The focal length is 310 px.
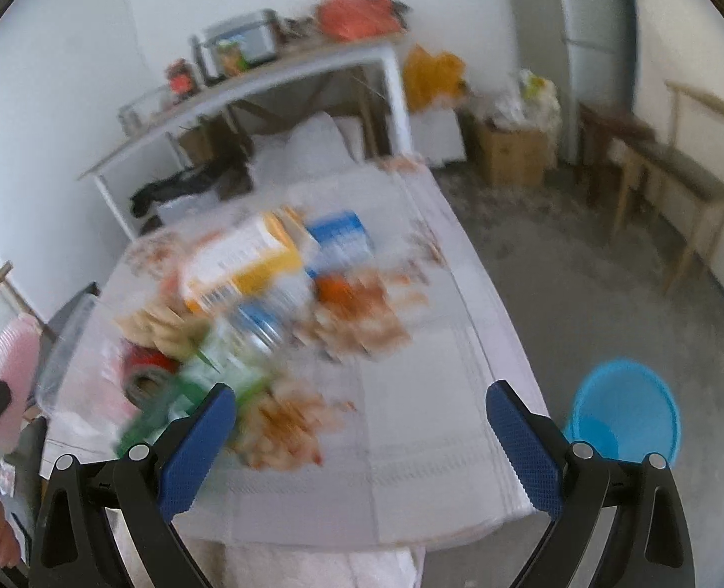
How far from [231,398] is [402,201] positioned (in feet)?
1.180

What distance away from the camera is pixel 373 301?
280 mm

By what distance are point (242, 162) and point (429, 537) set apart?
1361 mm

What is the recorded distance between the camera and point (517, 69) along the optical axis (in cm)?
140.9

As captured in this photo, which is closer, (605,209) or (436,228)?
(436,228)

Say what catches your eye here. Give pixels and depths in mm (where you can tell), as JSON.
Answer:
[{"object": "blue bucket", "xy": [625, 414]}, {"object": "cardboard box", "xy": [510, 149], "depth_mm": 1138}, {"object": "can", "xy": [260, 329], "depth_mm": 222}, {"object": "blue-and-white box", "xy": [340, 239], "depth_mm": 311}, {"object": "green packet", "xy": [195, 389], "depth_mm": 179}, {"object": "red tape roll", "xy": [148, 369], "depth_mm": 208}]

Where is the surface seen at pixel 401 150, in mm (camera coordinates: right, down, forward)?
(106, -386, 757)

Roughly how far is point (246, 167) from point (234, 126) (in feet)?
2.950

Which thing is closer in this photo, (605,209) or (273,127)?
(605,209)

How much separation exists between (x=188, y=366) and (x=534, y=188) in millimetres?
1504

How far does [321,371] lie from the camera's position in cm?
24.0

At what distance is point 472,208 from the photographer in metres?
1.193

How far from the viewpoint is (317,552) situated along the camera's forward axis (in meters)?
0.141

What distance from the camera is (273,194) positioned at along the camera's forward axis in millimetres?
534

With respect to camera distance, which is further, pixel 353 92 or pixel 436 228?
pixel 353 92

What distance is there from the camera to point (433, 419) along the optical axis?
190 mm

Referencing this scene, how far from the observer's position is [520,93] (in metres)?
1.408

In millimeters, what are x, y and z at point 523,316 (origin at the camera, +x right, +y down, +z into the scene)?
(449, 60, 773)
